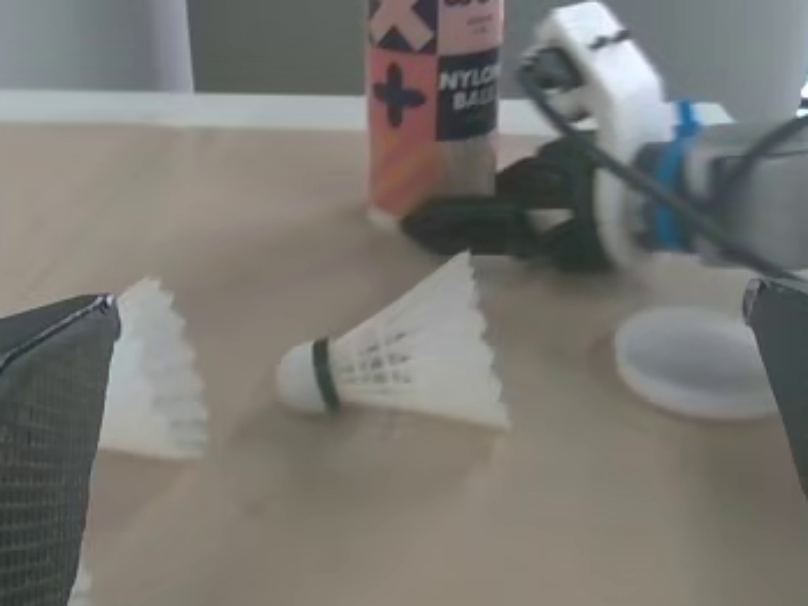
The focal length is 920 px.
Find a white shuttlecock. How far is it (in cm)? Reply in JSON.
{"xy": [419, 358], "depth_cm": 30.6}
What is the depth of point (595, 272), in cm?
41.8
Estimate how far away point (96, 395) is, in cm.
9.0
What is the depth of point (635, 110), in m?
0.383
